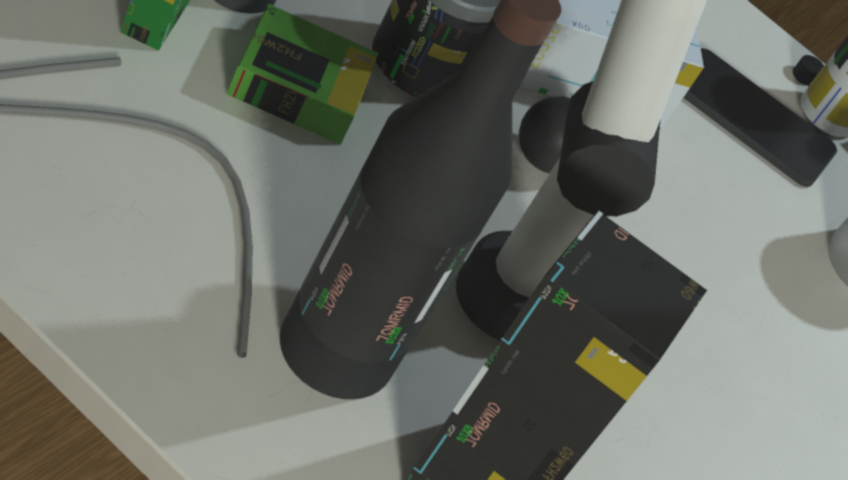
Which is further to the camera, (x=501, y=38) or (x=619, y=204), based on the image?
(x=619, y=204)

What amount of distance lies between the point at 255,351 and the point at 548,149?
0.285 m

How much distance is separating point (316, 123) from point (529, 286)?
19.4 centimetres

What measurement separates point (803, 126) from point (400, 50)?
369mm

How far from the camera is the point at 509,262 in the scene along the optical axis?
1067mm

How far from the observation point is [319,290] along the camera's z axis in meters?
0.966

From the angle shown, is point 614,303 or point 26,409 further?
point 26,409

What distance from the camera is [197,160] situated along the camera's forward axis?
109.2 cm

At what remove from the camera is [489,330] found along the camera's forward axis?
42.54 inches

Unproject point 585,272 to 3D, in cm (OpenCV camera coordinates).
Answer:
(8.3, 1.7, 85.4)

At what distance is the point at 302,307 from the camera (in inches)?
38.86

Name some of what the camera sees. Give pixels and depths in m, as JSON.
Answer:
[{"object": "phone", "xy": [760, 121], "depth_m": 1.336}, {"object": "box", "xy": [303, 74], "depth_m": 1.139}]

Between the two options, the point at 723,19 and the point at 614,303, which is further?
the point at 723,19

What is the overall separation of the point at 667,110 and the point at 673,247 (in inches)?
4.99

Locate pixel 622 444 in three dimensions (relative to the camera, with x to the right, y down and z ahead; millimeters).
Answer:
(128, 132, 1071)

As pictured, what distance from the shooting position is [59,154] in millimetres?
1051

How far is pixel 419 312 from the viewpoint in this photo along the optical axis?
95.8 cm

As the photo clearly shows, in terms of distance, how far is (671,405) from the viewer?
1110 millimetres
